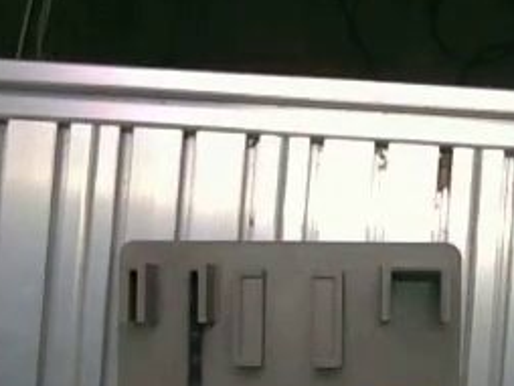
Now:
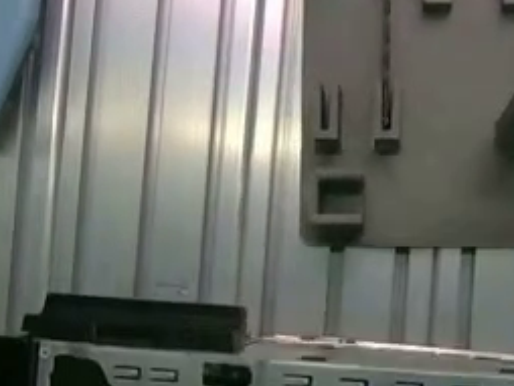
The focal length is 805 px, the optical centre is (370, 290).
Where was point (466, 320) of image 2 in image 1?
out of view
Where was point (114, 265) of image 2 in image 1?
out of view
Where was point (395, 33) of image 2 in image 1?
out of view
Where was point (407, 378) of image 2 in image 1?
out of view
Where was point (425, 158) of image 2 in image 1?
out of view
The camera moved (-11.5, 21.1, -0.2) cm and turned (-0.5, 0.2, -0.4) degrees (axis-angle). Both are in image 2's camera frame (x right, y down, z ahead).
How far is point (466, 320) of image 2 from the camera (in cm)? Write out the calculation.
In image 1: out of view, so can't triangulate
Depth ≈ 48.9 cm
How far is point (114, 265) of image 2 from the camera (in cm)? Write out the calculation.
In image 1: out of view, so can't triangulate
Depth ≈ 49.7 cm
